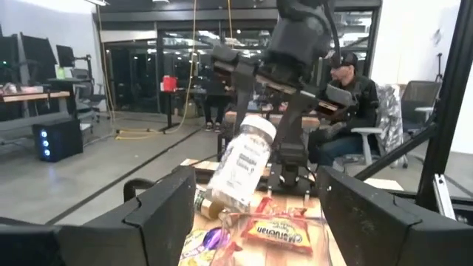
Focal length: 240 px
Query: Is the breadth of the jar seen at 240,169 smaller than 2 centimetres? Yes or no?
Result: no
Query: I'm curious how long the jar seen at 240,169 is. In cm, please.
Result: 11.2 centimetres
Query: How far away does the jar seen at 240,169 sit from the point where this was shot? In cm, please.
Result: 26.4 centimetres
